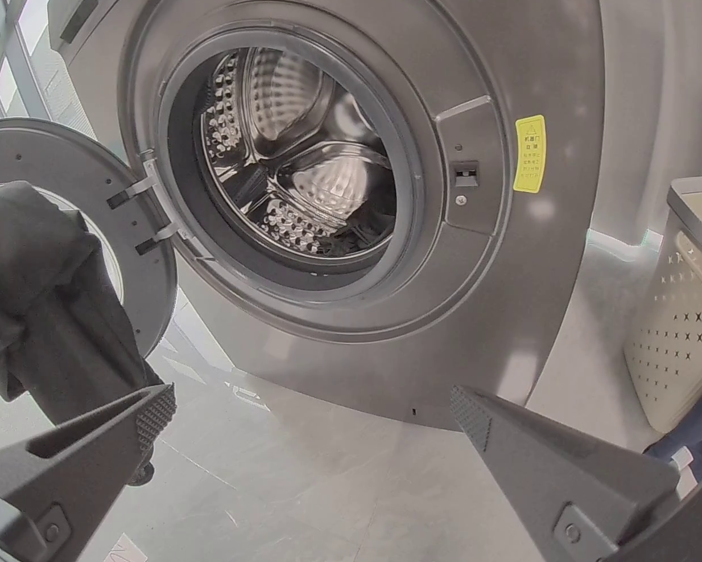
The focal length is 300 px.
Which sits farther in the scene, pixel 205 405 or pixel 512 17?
pixel 205 405

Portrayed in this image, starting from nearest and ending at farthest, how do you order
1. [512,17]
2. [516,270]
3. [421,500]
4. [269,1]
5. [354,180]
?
[512,17], [269,1], [516,270], [421,500], [354,180]

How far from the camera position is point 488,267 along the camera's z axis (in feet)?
0.798

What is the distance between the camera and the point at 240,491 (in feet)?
1.383

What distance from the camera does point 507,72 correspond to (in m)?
0.141

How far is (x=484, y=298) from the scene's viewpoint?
266 millimetres

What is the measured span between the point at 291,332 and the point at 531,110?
1.292 ft

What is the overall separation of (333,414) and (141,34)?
2.104 feet

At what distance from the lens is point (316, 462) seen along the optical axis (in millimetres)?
463

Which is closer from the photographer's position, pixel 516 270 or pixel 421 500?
pixel 516 270

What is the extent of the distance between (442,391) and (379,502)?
18.8 cm

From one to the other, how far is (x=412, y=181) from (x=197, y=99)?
271 mm

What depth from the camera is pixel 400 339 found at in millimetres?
351

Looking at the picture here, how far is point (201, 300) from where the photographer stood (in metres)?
0.492

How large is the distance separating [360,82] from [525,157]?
12.3 centimetres

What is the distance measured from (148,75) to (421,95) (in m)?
0.293

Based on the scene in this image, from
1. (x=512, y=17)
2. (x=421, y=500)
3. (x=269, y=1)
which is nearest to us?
(x=512, y=17)

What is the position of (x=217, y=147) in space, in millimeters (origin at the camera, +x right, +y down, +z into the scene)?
(-260, -261, 500)

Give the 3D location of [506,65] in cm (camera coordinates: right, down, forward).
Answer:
(9.8, -12.2, 13.9)

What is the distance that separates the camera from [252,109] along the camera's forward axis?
0.516 meters

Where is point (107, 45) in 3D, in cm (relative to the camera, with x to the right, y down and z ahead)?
(-26.8, -26.0, 19.4)

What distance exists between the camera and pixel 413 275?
0.292 meters

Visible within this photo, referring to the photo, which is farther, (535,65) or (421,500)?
(421,500)
